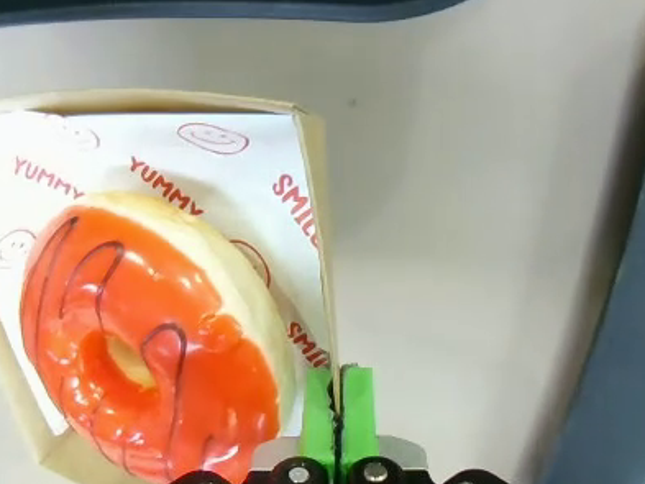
From where the picture was taken, the point at (486, 205) is about 30.1 centimeters away.
From where the picture was taken, the glossy red donut near (155, 345) is about 13.1 centimeters away.
From where the picture was taken, the point at (396, 322) is about 34.3 centimeters away.
From where the picture was taken, the point at (435, 163) is about 29.5 centimeters away.
